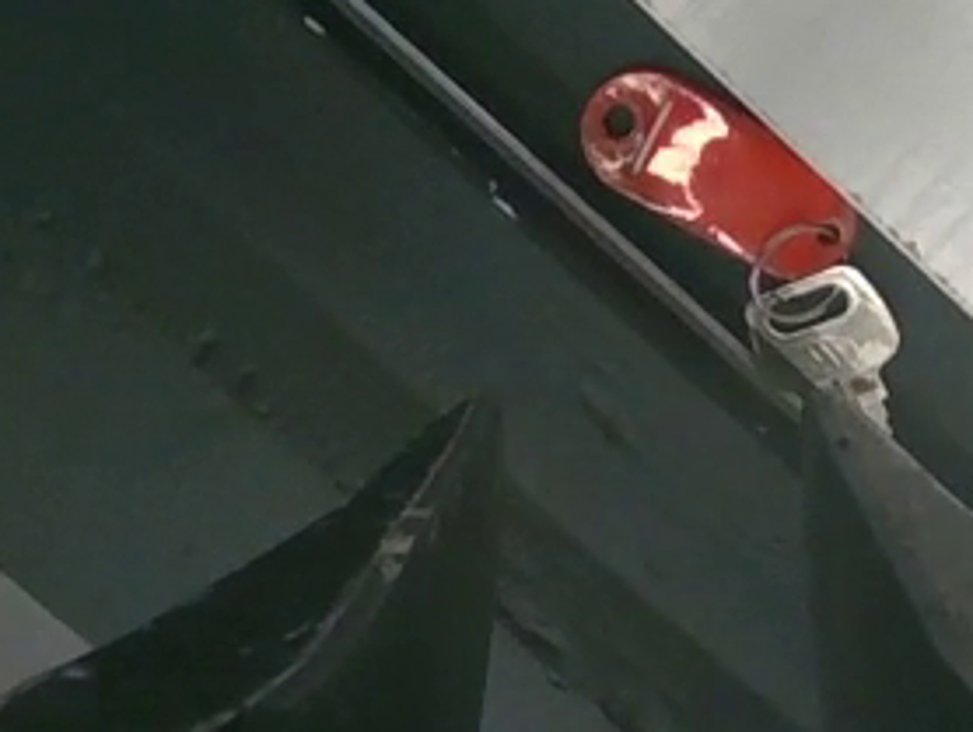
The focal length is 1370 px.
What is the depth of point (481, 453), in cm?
13.5
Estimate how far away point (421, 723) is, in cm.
9.8
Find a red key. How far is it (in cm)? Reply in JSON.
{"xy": [670, 145], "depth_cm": 20.5}
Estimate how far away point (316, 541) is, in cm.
10.1
